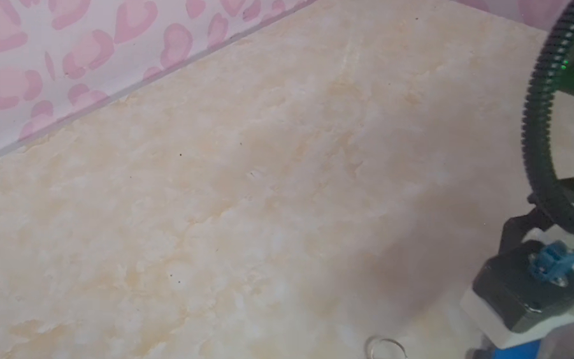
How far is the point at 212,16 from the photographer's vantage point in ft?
2.117

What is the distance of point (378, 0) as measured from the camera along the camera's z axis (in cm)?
76.0

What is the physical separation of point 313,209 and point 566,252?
207 mm

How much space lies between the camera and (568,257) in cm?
26.7

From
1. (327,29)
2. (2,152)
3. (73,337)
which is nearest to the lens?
(73,337)

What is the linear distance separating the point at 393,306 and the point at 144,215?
0.752ft

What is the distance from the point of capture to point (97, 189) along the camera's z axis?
0.423 m

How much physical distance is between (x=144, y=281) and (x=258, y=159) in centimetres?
18.7

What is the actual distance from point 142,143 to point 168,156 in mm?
40

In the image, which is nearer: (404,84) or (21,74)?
(21,74)

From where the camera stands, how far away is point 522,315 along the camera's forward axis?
0.840 feet

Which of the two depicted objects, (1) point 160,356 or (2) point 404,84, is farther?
(2) point 404,84

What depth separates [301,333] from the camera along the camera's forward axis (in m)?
0.350

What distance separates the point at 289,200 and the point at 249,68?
0.233m

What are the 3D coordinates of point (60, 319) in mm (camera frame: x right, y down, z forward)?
(-187, 111, 320)

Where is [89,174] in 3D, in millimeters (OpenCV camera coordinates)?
(-216, -7, 437)

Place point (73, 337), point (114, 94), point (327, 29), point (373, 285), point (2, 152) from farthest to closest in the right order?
point (327, 29) > point (114, 94) > point (2, 152) > point (373, 285) > point (73, 337)

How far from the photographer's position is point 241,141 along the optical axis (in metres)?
0.501

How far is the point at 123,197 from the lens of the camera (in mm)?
421

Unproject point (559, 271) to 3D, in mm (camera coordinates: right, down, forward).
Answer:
(128, 44, 268)

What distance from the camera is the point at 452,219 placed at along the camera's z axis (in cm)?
45.5

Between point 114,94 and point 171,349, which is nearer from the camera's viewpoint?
point 171,349

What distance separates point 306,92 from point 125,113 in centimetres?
22.9
